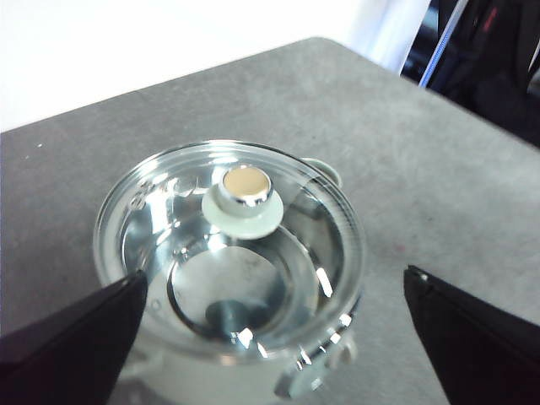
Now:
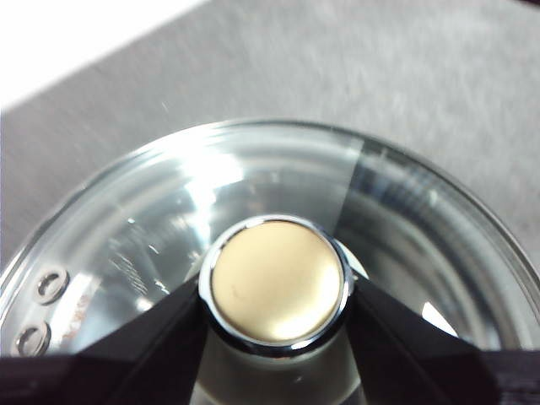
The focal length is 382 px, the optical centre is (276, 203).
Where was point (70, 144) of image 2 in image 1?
[117, 141]
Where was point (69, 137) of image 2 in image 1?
[117, 137]
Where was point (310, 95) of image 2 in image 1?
[287, 137]
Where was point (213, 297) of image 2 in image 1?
moved
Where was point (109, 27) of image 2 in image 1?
[155, 71]
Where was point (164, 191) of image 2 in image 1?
[193, 154]
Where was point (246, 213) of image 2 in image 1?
hidden
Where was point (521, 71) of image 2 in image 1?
[436, 144]
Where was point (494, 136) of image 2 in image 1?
[406, 181]
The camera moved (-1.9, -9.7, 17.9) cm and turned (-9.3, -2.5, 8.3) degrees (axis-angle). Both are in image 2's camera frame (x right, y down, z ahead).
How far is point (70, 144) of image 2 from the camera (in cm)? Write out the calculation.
Match in image 1: (117, 141)
Lens distortion: small
Corrected for the turn = (117, 141) rotated by (9.3, 2.5, -8.3) degrees = (119, 100)
Parallax in x = 119 - 70 = 49 px
Pixels from centre = 119 - 276 = -157 px
Depth = (focal length * move right - pixels from centre * move ahead) / parallax = (382 * (-1.9) - (-157) * 17.9) / 49 = (-725.8 - (-2810.3)) / 49 = 2084.5 / 49 = 42.5 cm
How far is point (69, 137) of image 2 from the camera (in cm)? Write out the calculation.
Match in image 1: (117, 137)
Lens distortion: small
Corrected for the turn = (117, 137) rotated by (9.3, 2.5, -8.3) degrees = (118, 96)
Parallax in x = 118 - 69 = 49 px
Pixels from centre = 118 - 276 = -158 px
Depth = (focal length * move right - pixels from centre * move ahead) / parallax = (382 * (-1.9) - (-158) * 17.9) / 49 = (-725.8 - (-2828.2)) / 49 = 2102.4 / 49 = 42.9 cm
